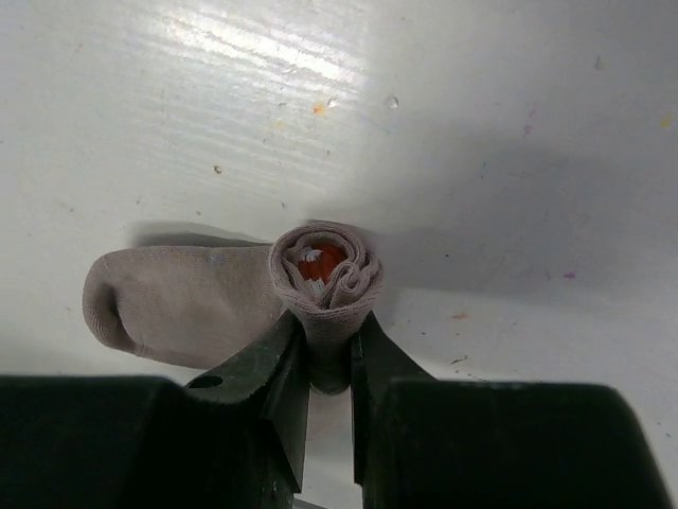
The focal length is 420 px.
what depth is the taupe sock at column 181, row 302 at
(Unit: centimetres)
17.5 cm
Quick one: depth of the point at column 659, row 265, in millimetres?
128 mm
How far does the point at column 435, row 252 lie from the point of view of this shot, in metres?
0.144 m
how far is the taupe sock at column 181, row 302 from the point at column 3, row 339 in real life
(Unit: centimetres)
17.4 cm
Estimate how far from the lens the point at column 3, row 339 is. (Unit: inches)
10.3 in
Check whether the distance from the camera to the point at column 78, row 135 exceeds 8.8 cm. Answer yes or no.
yes
